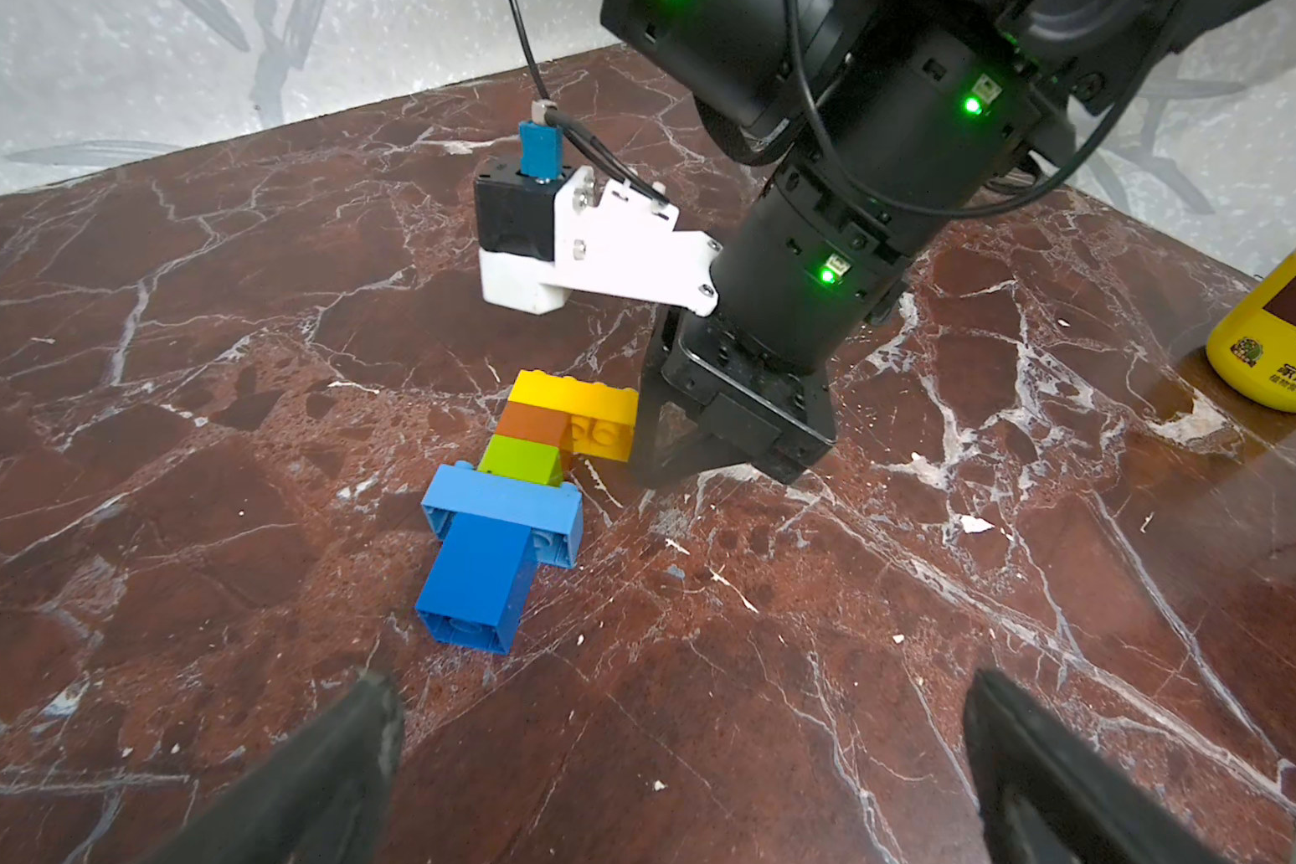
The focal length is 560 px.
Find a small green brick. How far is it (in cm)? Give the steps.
Pixel: (525, 460)
Edge pixels: (485, 452), (562, 468)
Span in pixels = sqrt((562 - 485)^2 + (468 - 452)^2) = 79 px
Physical span: about 3.6 cm
Depth = focal length * physical span / span in pixels = 560 * 3.6 / 79 = 25.5 cm
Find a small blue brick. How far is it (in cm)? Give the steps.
Pixel: (463, 491)
Edge pixels: (424, 497), (581, 528)
Span in pixels = sqrt((581 - 424)^2 + (528 - 497)^2) = 160 px
Physical span: about 6.8 cm
Depth = focal length * physical span / span in pixels = 560 * 6.8 / 160 = 23.8 cm
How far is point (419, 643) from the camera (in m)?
0.23
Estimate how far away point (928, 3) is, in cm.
15.2
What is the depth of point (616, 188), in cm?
20.6
